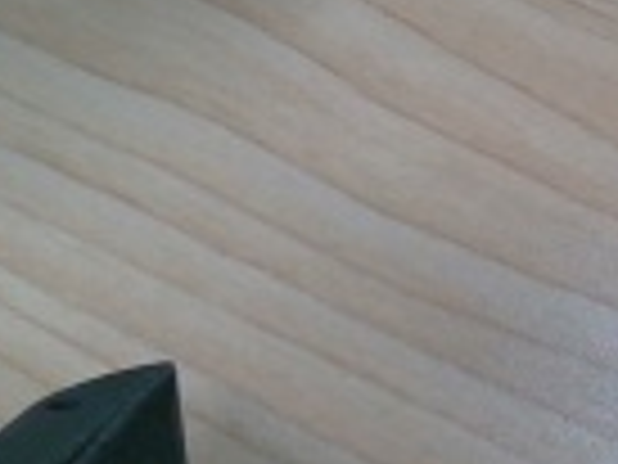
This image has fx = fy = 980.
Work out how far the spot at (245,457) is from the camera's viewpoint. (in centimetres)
about 10.7 centimetres
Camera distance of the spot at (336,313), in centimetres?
about 11.4 centimetres
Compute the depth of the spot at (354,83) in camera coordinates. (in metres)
about 0.133 metres
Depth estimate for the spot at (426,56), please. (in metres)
about 0.134 metres
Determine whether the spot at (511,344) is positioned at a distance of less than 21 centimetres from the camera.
yes
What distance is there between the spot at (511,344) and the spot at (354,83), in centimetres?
about 4.4 centimetres
